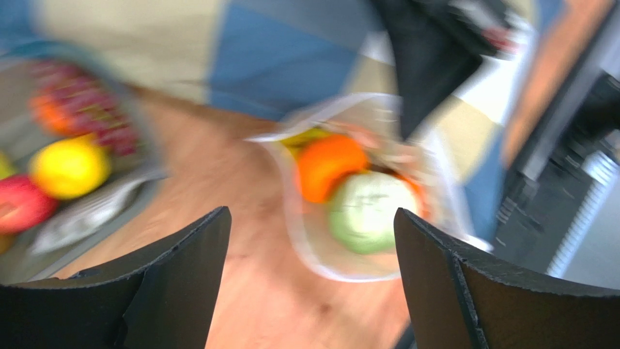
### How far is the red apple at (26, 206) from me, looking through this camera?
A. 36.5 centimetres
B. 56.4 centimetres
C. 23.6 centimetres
A.

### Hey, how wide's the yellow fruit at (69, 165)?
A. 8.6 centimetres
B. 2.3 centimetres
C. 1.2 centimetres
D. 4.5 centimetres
A.

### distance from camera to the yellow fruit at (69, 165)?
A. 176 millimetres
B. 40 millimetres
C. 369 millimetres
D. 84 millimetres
C.

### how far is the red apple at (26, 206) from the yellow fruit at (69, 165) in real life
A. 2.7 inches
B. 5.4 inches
A.

